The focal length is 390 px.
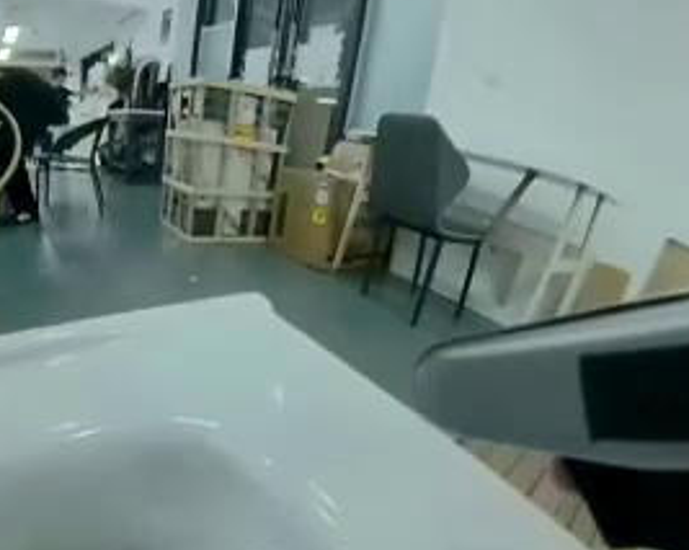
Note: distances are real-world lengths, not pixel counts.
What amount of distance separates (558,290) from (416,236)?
0.81m

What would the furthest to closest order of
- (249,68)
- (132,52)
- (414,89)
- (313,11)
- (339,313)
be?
1. (132,52)
2. (249,68)
3. (313,11)
4. (414,89)
5. (339,313)

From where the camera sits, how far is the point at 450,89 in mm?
2296

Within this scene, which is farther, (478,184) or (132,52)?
(132,52)

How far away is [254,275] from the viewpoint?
1841 millimetres

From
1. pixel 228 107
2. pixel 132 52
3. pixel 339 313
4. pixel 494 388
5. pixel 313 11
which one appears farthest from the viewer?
pixel 132 52

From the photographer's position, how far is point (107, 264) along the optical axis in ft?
5.14

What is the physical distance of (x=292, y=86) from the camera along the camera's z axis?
11.386 ft

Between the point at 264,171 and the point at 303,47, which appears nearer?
the point at 264,171

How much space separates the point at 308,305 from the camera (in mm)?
1647

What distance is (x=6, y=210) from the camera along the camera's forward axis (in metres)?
1.88

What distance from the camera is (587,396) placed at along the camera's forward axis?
3.41 inches

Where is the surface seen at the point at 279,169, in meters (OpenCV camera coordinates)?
(-0.355, -0.624, 2.285)

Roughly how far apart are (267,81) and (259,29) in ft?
1.98

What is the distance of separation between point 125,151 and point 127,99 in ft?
2.99

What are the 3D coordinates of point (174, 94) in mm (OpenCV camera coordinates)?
(-937, -1113, 2136)

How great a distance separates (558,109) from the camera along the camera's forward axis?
1.96 m

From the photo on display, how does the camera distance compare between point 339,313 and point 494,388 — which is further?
point 339,313

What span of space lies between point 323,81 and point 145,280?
8.184ft

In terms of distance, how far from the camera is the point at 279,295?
1.68m

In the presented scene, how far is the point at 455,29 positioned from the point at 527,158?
85.7 cm

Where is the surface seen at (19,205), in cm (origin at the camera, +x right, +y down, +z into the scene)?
(-197.7, -55.3, 194.3)

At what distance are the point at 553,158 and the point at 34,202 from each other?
2974 millimetres
